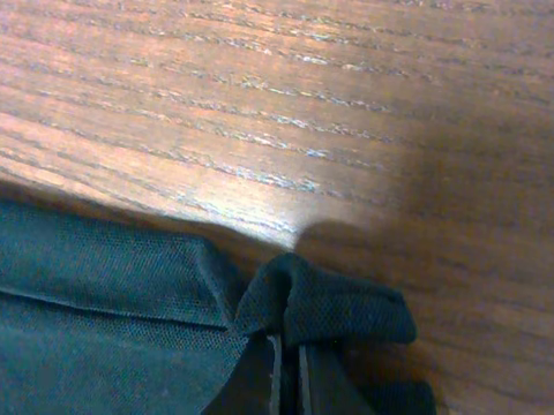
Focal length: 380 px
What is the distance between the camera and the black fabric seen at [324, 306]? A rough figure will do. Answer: 0.09 m
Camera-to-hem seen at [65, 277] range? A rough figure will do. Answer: 0.12 m
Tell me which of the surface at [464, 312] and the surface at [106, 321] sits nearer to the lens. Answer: the surface at [464, 312]
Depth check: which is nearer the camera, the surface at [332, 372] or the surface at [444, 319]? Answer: the surface at [332, 372]
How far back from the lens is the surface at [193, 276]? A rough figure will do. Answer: 0.10 m
